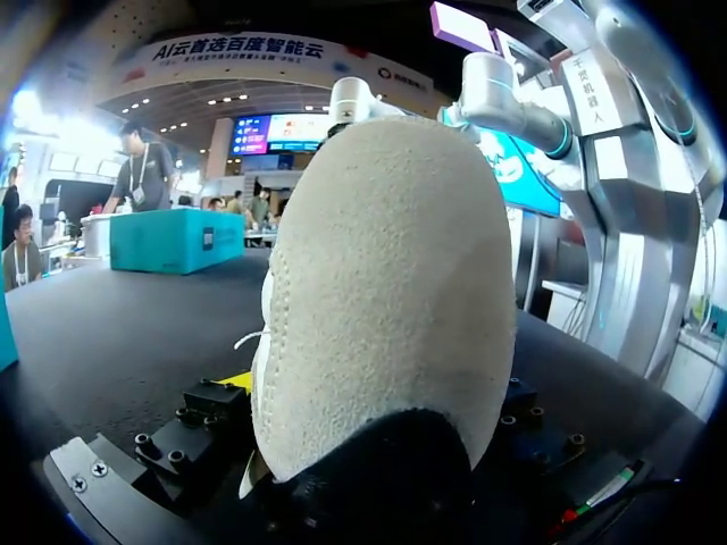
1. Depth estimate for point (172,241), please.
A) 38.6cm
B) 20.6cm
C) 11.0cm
A)
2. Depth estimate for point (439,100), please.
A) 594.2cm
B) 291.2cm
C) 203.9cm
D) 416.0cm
A)
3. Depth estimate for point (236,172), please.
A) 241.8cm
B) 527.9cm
B)
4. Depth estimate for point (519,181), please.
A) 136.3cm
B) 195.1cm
A)
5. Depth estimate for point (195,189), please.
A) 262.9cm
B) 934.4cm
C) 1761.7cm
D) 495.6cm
D)
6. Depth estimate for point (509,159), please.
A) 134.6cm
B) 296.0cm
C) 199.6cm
A)
